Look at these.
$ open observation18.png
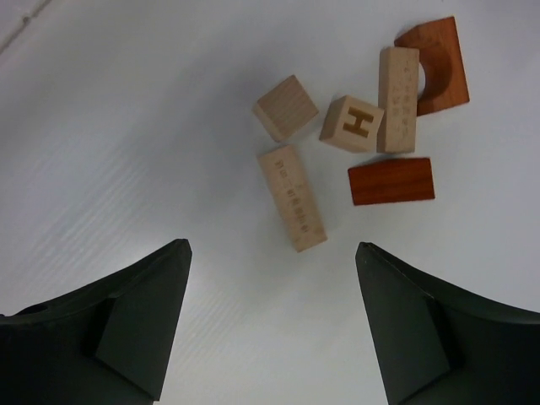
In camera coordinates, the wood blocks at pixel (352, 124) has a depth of 21.8 centimetres.
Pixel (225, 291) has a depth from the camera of 24.4 centimetres.
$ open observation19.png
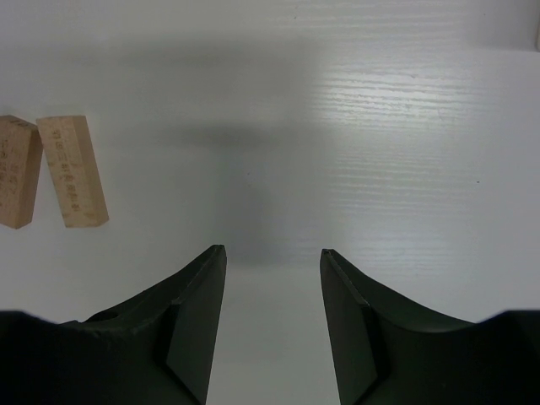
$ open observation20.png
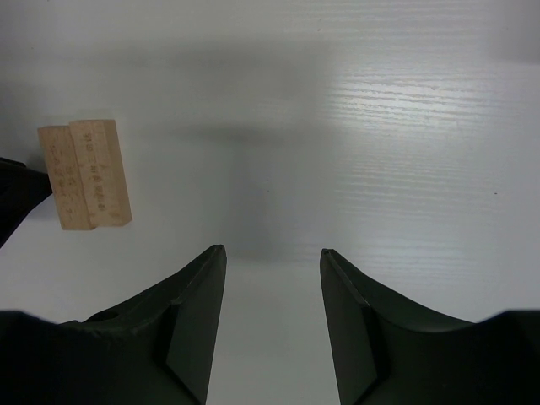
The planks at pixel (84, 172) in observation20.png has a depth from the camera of 22.7 centimetres.
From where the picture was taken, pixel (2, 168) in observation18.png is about 20.8 centimetres away.
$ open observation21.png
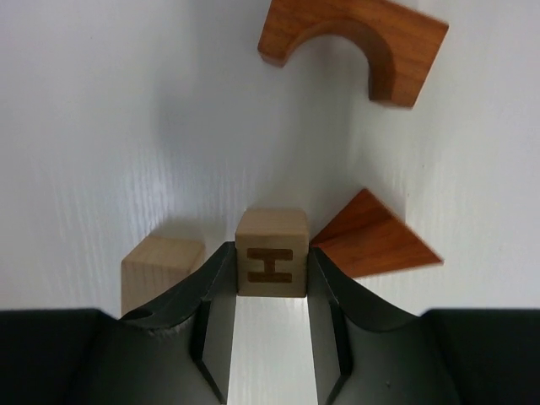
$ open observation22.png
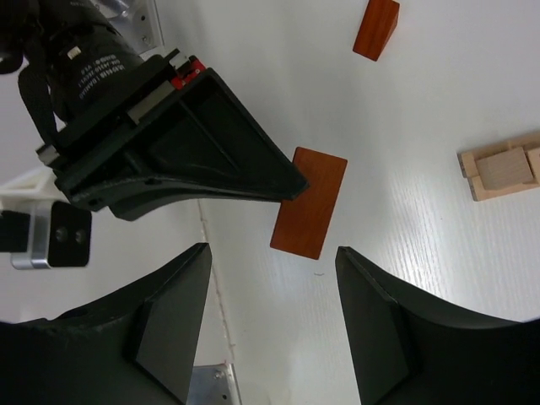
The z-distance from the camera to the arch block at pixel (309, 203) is 18.8 centimetres.
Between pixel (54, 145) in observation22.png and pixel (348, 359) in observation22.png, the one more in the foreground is pixel (54, 145) in observation22.png.
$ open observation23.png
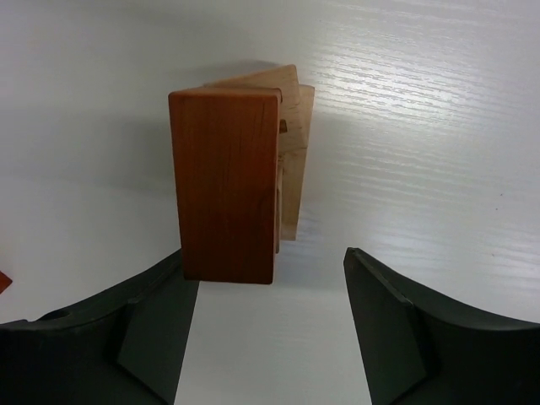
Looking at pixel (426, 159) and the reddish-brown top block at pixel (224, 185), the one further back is pixel (426, 159).
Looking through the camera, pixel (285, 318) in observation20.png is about 26.4 centimetres away.
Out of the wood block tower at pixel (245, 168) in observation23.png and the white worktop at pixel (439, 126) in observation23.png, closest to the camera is the wood block tower.
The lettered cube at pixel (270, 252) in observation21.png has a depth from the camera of 13.2 centimetres.
